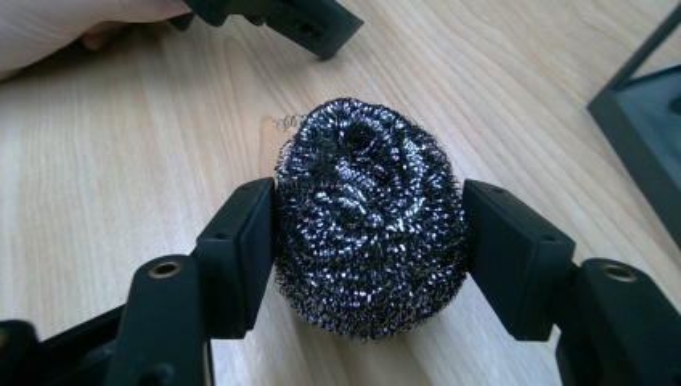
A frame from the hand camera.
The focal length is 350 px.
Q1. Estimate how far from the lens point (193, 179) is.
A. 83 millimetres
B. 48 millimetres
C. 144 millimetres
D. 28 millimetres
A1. C. 144 millimetres

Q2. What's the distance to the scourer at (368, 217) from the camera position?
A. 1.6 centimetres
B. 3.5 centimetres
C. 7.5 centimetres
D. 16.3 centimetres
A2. C. 7.5 centimetres

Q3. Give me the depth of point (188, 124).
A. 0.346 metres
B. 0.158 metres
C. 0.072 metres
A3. B. 0.158 metres

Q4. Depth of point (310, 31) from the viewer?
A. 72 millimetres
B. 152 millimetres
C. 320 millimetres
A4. B. 152 millimetres

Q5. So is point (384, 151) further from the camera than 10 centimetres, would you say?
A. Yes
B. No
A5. B. No

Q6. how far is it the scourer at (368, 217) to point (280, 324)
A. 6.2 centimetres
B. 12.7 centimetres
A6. A. 6.2 centimetres

